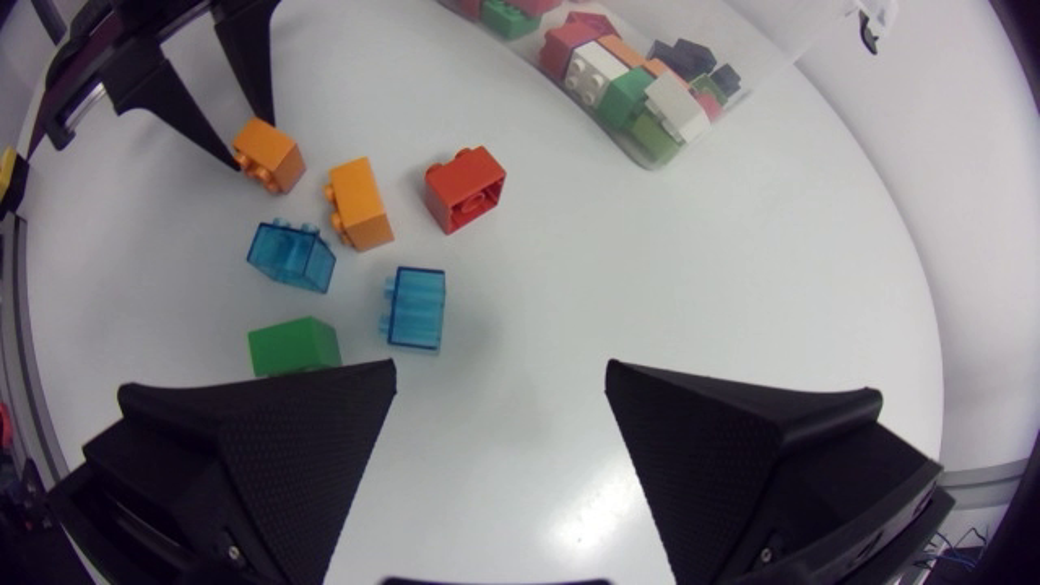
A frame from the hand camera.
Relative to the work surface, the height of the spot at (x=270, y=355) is 0.031 metres.
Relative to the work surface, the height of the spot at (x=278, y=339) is 0.031 metres.
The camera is 0.170 metres above the work surface.
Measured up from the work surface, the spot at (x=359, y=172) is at 0.032 metres.
